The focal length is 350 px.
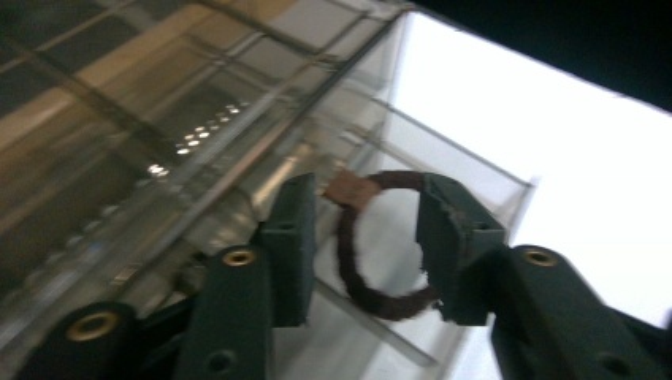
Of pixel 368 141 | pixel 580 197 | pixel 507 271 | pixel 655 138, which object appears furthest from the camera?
pixel 655 138

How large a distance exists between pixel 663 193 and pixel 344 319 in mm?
205

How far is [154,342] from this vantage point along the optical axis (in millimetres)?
62

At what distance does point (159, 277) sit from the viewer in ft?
0.220

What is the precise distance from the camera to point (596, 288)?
6.85 inches

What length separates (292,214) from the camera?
0.258 ft

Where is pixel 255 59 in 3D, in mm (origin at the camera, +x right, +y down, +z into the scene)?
(-39, -63, 166)

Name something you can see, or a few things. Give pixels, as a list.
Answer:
- brown ring (373, 292)

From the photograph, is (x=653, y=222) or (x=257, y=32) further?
(x=653, y=222)

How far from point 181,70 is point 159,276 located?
0.127 metres

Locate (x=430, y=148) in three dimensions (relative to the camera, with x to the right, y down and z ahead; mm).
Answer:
(38, -17, 140)

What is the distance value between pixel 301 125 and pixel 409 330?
114mm

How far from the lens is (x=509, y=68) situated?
25.6 centimetres

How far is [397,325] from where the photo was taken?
0.530 ft

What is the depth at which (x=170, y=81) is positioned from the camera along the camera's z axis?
162mm

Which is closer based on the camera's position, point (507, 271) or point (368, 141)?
point (507, 271)

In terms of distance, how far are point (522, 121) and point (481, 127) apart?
0.030 meters

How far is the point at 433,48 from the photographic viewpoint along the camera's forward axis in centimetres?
26.5
